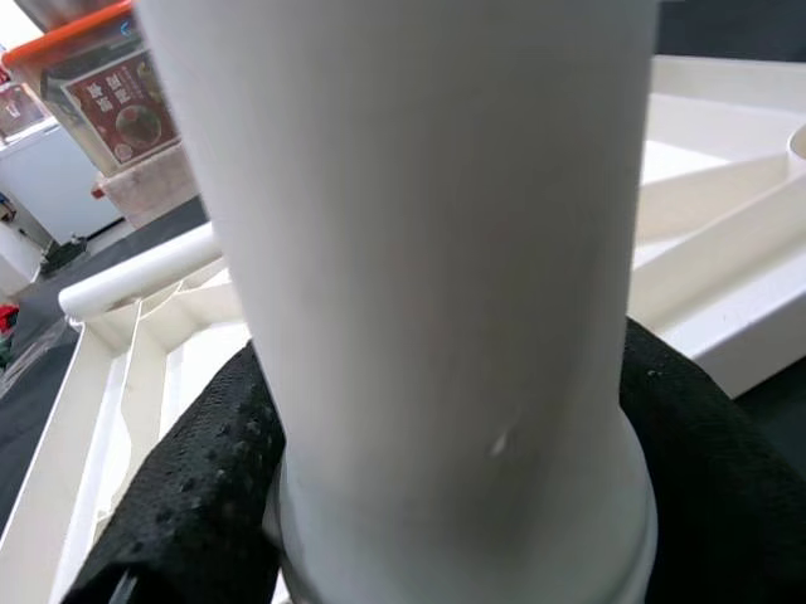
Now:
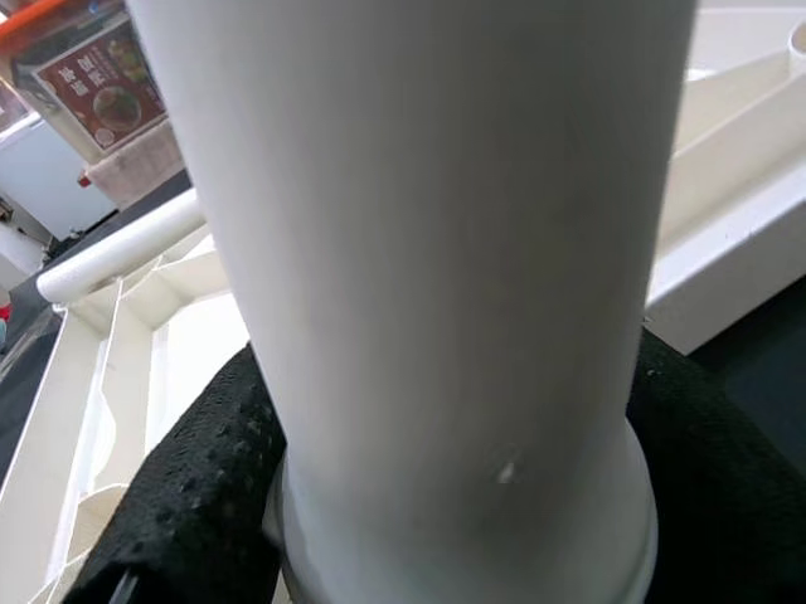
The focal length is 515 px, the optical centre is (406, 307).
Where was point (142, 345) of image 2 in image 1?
[157, 366]
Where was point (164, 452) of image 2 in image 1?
on the gripper
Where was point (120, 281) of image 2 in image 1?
[139, 301]
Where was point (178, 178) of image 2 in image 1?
[194, 204]
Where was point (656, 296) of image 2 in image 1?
hidden
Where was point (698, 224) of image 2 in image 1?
[699, 304]
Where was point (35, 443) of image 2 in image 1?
[50, 457]
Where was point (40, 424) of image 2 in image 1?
[55, 438]
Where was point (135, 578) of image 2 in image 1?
on the gripper
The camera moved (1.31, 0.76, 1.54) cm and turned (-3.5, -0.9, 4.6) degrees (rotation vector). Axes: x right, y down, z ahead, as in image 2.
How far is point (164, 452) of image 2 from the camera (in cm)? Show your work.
In image 1: it moves with the camera, so can't triangulate
Depth: about 6.5 cm
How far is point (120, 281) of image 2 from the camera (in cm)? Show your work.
In image 1: (139, 301)
Lens distortion: small
Without the rotation = (139, 301) rotated by (3.5, 0.9, -4.6) degrees = (148, 291)
Shift in x = 148 - 120 = 28 px
Pixels from centre = 148 - 406 = -258 px
Depth = (focal length * move right - pixels from centre * move ahead) / shift = (515 * 1.31 - (-258) * 1.54) / 28 = (674.65 - (-397.32)) / 28 = 1071.97 / 28 = 38.3 cm
